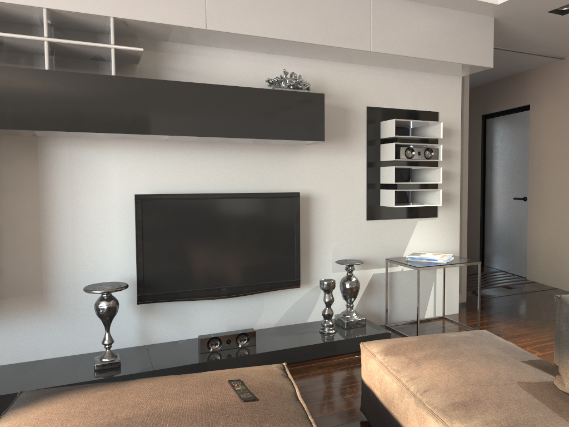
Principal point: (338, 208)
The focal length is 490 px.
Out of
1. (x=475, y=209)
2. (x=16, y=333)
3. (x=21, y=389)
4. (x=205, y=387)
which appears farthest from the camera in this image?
(x=475, y=209)

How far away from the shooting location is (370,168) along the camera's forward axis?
154 inches

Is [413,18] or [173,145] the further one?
[413,18]

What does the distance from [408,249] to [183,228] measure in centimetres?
187

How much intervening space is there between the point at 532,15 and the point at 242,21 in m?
2.33

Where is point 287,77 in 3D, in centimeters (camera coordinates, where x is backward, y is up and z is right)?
(-343, 92, -36)

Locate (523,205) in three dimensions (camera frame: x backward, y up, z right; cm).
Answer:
(-600, 3, 228)

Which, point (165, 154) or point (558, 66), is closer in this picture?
point (165, 154)

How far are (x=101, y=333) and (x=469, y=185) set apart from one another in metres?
5.34

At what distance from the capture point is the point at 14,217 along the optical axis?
2.87m

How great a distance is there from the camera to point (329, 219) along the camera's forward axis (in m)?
3.78

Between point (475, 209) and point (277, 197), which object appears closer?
point (277, 197)

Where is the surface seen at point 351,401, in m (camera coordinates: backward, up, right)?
(-2.64, -1.04, 0.07)

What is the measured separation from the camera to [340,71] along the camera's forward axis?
3757 millimetres

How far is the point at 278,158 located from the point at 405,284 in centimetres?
153

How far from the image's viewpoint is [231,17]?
2.99 metres

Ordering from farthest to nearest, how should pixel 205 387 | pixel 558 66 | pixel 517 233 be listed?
pixel 517 233 → pixel 558 66 → pixel 205 387

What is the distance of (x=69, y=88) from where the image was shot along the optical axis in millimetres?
2626

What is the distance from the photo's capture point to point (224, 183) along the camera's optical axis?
3.40 m

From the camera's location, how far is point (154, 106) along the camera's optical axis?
9.25 ft

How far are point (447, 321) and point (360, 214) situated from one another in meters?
1.20

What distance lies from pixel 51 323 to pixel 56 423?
167cm

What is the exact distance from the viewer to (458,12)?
3753 millimetres
